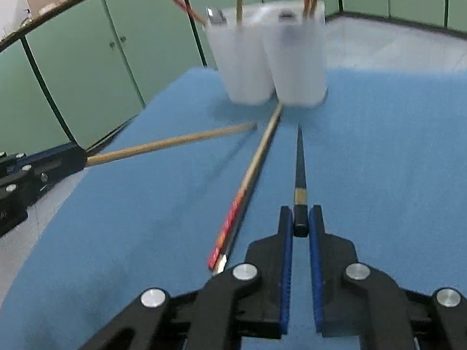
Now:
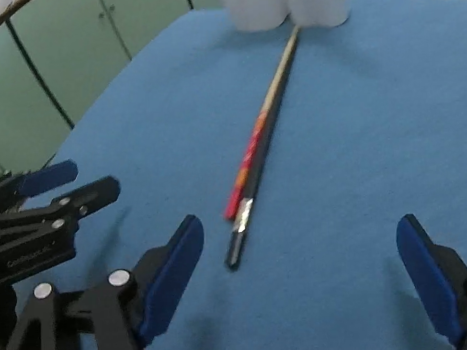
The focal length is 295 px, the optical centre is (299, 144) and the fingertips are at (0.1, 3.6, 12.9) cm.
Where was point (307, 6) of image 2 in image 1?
[290, 89]
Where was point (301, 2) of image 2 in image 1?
[284, 85]
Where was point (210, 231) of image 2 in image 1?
[195, 278]
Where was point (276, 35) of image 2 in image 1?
[263, 110]
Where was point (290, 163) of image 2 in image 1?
[257, 231]
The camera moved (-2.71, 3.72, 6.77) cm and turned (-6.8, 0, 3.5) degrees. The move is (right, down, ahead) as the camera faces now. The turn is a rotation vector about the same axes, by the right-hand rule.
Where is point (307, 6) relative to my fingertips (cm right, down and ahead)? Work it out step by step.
In image 1: (290, 89)
Lens distortion: too large to triangulate
Depth by eye ≈ 29.9 cm
Right of the camera ≈ 0.9 cm
Down from the camera ≈ -15.2 cm
From the fingertips = (right, down, depth) - fingertips = (0.9, -15.2, 29.9) - (0.1, 3.6, 12.9) = (0.8, -18.8, 17.0) cm
Would the fingertips close on that exact spot? no
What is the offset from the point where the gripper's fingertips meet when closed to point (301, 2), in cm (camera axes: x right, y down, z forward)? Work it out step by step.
In image 1: (284, 85)
Lens distortion: too large to triangulate
Depth by eye ≈ 29.7 cm
Right of the camera ≈ 0.1 cm
Down from the camera ≈ -15.6 cm
From the fingertips = (right, down, depth) - fingertips = (0.1, -15.6, 29.7) - (0.1, 3.6, 12.9) = (0.0, -19.2, 16.8) cm
Would the fingertips close on that exact spot? no
